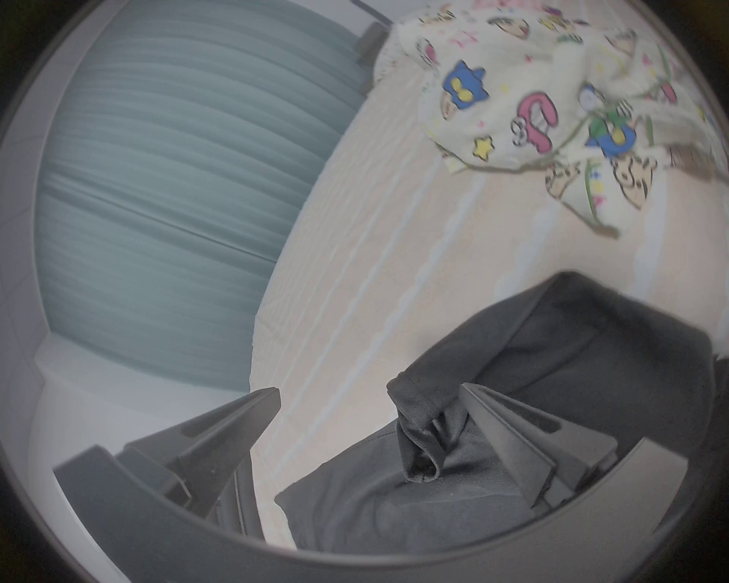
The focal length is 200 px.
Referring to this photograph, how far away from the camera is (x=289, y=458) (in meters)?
0.288

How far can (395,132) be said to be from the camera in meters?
0.349

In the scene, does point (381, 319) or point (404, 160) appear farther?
point (404, 160)

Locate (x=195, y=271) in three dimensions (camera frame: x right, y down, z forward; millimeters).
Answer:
(-1238, -149, 1169)

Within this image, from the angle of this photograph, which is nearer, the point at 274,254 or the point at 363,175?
the point at 363,175

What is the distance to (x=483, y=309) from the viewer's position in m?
0.124

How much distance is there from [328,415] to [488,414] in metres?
0.237

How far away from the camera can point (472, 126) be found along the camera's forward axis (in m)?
0.123

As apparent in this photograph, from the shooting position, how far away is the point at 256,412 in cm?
6.7

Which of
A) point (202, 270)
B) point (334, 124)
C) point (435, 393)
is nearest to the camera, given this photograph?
point (435, 393)

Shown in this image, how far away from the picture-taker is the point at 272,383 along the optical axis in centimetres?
48.3

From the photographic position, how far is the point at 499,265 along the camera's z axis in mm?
130

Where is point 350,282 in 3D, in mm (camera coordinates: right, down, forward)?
(-20, -14, 300)

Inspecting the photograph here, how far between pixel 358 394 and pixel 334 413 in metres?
0.060

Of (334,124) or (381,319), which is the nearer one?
(381,319)

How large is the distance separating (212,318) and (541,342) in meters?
1.904

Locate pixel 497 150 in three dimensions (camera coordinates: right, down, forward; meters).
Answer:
(0.109, -0.115, 0.119)

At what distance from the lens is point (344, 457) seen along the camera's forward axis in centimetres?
18.0

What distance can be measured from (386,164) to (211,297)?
1.607 metres

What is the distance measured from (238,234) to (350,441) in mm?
1418

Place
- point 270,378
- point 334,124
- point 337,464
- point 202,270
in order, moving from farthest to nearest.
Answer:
1. point 202,270
2. point 334,124
3. point 270,378
4. point 337,464

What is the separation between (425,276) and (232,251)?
57.14 inches

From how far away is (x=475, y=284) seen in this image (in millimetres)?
144
